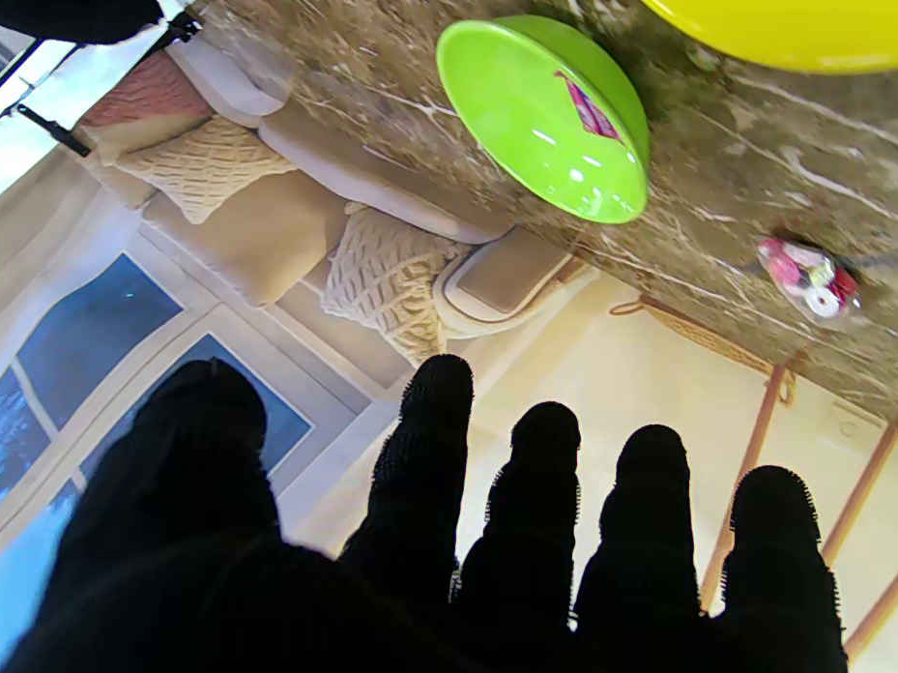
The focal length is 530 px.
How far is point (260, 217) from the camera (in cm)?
74.6
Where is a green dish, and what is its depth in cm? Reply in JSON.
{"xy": [542, 96], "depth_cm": 30.9}
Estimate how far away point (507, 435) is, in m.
0.57
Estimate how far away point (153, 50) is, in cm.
86.5
